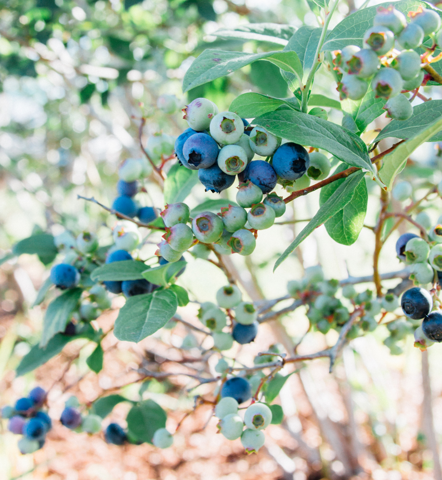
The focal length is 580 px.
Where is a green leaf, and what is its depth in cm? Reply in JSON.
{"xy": [317, 135], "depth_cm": 21.8}
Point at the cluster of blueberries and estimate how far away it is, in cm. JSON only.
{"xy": [389, 59], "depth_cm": 21.0}
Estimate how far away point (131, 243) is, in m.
0.318
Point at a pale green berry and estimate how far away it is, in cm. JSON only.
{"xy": [257, 416], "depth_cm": 27.9}
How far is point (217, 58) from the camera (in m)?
0.236
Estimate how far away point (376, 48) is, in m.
0.199
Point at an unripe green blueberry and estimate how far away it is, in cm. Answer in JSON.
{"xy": [200, 113], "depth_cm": 23.3}
